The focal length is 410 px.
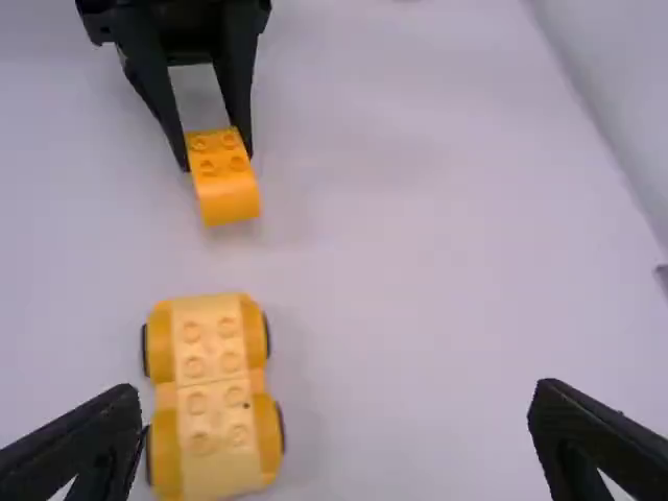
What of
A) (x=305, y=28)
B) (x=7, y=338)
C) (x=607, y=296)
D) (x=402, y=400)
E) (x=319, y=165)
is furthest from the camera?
(x=305, y=28)

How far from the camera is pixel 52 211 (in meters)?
0.23

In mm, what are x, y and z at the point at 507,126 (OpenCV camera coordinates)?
(164, -122, 387)

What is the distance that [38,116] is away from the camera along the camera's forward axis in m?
0.25

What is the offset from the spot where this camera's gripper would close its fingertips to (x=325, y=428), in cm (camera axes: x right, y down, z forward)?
(-0.6, 6.1, 13.0)

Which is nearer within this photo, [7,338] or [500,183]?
[7,338]

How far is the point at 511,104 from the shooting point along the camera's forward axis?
1.329ft

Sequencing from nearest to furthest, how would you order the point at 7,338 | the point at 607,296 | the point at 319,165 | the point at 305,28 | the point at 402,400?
1. the point at 7,338
2. the point at 402,400
3. the point at 319,165
4. the point at 607,296
5. the point at 305,28

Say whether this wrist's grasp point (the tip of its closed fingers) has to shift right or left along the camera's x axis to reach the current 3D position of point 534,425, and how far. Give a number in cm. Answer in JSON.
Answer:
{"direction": "right", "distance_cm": 4.5}

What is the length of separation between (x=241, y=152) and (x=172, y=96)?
4.4 centimetres

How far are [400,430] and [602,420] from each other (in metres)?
0.18

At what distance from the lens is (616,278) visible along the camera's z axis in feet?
1.13

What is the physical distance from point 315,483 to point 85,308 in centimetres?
15.2

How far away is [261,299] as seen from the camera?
0.24 meters

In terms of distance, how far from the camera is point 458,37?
0.43 metres

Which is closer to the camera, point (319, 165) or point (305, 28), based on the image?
point (319, 165)

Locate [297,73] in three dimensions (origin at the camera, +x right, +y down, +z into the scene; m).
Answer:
(-0.031, -0.149, 0.335)

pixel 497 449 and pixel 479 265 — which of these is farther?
pixel 479 265

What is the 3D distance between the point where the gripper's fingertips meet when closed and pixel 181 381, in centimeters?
10.9

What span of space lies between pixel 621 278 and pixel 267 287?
302 millimetres

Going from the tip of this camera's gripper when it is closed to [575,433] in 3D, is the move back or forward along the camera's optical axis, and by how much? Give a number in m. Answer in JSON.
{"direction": "back", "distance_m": 0.017}

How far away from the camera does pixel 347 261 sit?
27.3 cm

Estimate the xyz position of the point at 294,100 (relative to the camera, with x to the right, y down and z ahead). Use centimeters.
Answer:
(-3.2, -12.1, 32.1)

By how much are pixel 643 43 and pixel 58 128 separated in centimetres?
53.4

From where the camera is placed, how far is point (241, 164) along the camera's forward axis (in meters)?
0.22

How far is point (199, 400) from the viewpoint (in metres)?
0.18

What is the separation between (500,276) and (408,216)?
0.08m
